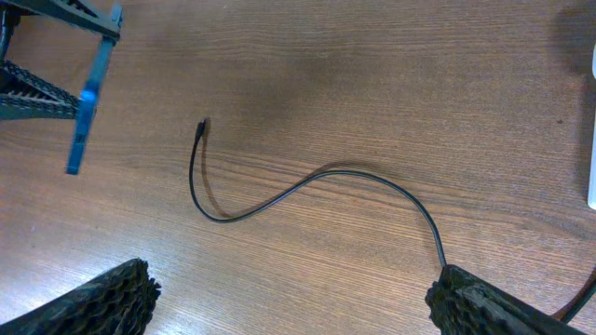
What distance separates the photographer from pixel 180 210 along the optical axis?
40.0 cm

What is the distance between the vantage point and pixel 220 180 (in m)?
0.390

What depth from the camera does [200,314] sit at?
14.20 inches

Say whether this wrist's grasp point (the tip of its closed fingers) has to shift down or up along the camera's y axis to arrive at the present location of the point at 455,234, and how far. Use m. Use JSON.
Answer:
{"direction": "down", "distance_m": 0.031}

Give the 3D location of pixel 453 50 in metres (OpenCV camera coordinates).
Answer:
(0.172, -0.127, 0.328)

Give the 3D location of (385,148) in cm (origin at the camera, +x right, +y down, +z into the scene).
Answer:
(9.8, -2.0, 33.0)

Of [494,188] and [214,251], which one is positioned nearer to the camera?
[494,188]

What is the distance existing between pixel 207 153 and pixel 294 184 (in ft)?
0.439

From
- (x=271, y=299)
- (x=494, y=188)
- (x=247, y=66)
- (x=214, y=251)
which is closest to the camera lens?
(x=494, y=188)

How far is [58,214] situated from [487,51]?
63.3 centimetres

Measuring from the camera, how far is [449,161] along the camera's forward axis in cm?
30.6

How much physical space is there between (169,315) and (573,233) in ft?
1.428

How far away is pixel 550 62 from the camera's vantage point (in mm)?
294

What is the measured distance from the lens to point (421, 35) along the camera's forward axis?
0.343 m

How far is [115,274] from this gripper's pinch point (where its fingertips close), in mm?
50

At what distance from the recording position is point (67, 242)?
1.499 feet

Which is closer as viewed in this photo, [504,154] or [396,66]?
[504,154]

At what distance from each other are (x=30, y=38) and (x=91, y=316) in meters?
0.785

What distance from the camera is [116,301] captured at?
0.079 metres

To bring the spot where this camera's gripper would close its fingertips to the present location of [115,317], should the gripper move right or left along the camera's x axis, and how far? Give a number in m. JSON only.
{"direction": "left", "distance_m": 0.047}

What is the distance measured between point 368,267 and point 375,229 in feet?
0.130

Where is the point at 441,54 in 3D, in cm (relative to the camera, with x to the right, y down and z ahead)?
(16.2, -12.4, 33.1)

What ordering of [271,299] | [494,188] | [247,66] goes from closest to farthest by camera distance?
[494,188]
[271,299]
[247,66]

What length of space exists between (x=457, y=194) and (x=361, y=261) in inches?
4.58

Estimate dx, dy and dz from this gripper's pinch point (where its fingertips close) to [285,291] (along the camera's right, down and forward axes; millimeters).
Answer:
(-11, 104, 239)

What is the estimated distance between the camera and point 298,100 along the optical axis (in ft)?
1.238

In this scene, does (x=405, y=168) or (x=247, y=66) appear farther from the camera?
(x=247, y=66)
